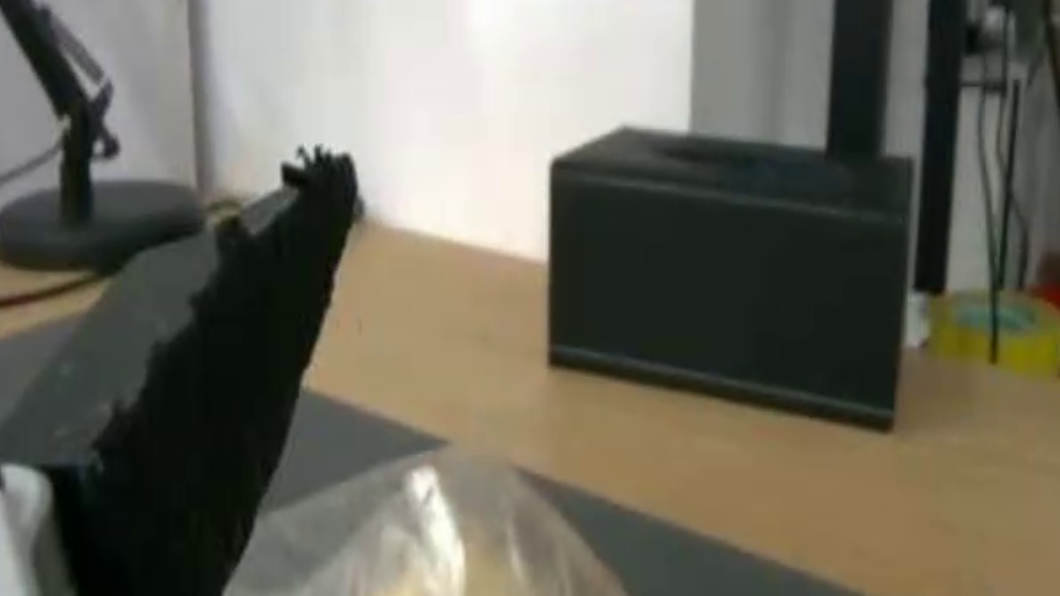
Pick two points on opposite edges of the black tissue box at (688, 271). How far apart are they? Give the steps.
Actual size ≈ 19.5 cm
Edge pixels: (551, 256), (905, 295)
Size in the image = √((905 − 551)² + (295 − 256)²) = 356 px
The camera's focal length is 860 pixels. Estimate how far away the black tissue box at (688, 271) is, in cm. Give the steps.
Distance from the camera = focal length × actual size ÷ size in the image = 860 × 19.5 ÷ 356 = 47.1 cm
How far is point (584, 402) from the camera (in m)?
0.485
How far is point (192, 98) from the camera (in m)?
0.829
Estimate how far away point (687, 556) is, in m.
0.365
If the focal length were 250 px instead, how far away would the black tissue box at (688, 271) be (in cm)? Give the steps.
Distance from the camera = focal length × actual size ÷ size in the image = 250 × 19.5 ÷ 356 = 13.7 cm
